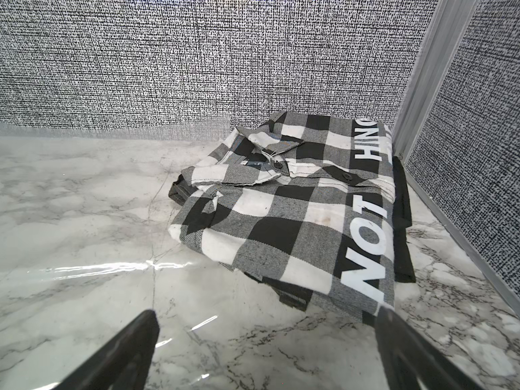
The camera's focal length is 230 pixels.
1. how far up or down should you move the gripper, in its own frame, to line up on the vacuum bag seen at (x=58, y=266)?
Go 76 millimetres down.
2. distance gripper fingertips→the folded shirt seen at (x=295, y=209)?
Looks like 140 millimetres.
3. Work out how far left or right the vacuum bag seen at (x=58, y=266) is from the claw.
Roughly 216 millimetres left for the vacuum bag.
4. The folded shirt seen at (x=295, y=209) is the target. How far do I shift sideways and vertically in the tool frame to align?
Shift 26 millimetres right and 25 millimetres down.
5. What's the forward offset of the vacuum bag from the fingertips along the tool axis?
That'd be 113 millimetres.
